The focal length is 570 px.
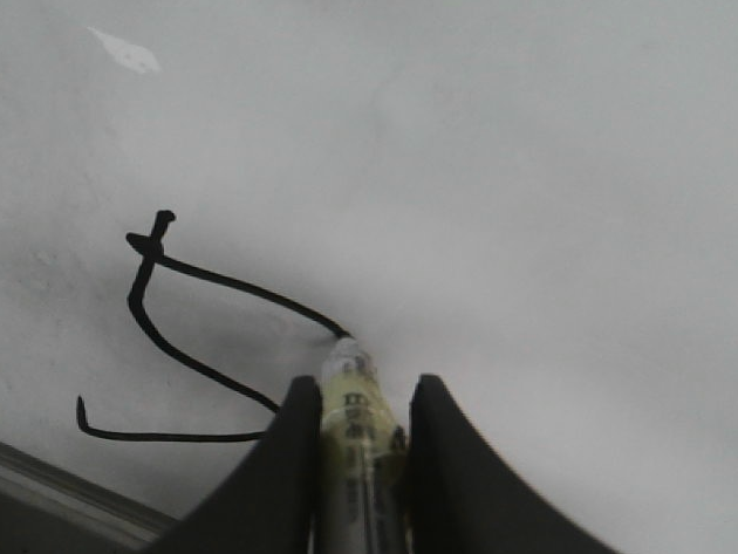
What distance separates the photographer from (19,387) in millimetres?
217

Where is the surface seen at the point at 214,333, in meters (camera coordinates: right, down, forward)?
(-0.053, 0.019, 0.199)

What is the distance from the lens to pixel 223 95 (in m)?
0.170

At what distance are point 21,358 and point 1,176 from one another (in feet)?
0.222

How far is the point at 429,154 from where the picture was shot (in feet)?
0.547

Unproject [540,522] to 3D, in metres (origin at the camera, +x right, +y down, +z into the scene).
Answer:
(0.020, 0.029, 0.069)

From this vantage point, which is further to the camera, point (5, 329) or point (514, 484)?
point (5, 329)

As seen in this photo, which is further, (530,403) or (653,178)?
(530,403)

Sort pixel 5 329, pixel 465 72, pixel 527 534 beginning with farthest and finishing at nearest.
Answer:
1. pixel 5 329
2. pixel 465 72
3. pixel 527 534

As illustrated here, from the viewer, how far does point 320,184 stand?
0.572 feet

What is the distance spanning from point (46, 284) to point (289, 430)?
148 mm

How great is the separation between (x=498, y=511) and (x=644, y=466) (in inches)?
5.72

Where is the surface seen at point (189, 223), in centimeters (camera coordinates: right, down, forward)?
(-5.8, -1.7, 18.5)

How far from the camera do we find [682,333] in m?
0.174

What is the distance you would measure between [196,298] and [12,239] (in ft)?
0.216

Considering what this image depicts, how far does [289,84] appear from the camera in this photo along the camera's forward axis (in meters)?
0.166

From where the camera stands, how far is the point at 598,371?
0.598 feet

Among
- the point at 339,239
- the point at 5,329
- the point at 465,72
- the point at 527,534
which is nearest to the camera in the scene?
the point at 527,534

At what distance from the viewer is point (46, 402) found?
0.715ft

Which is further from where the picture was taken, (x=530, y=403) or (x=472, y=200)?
(x=530, y=403)

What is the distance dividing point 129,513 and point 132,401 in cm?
4.5

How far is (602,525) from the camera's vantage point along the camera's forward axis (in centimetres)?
20.3

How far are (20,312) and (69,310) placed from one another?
0.062 ft
